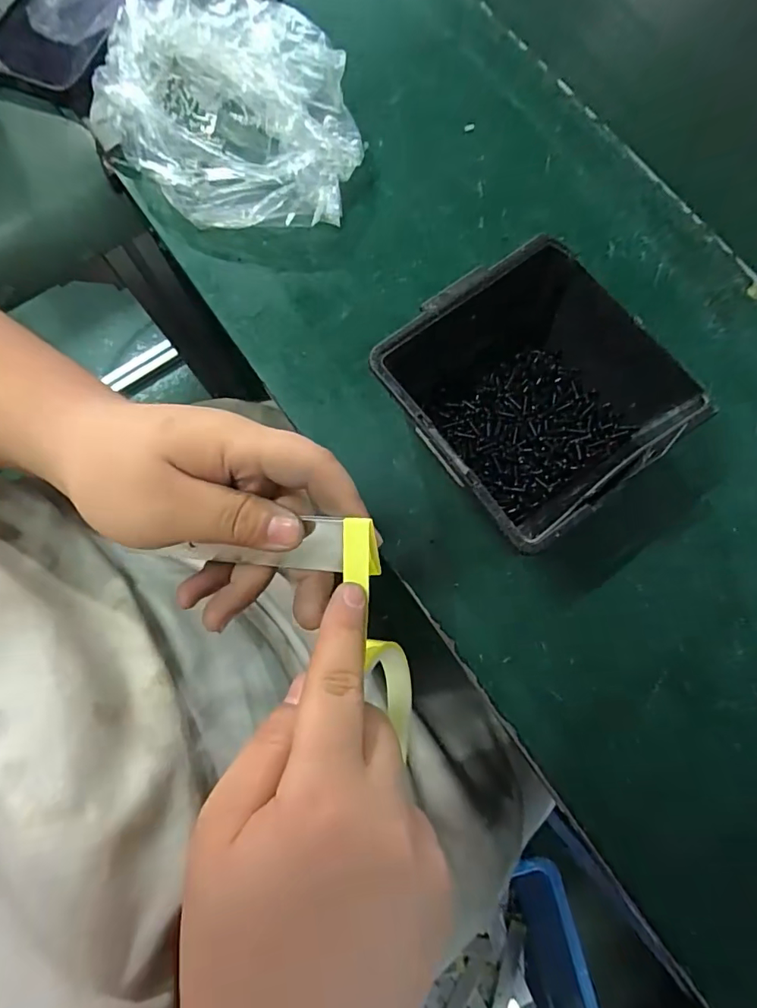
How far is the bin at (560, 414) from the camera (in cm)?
25.9
